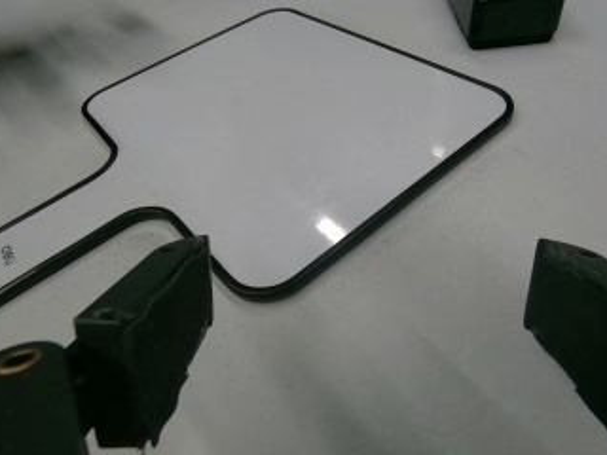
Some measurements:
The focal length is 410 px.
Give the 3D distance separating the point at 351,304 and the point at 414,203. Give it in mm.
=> approx. 52 mm
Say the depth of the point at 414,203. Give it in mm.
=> approx. 165 mm
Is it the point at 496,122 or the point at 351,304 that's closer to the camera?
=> the point at 351,304
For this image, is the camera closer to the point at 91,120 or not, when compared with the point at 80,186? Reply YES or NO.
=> NO
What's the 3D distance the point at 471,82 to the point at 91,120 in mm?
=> approx. 215 mm
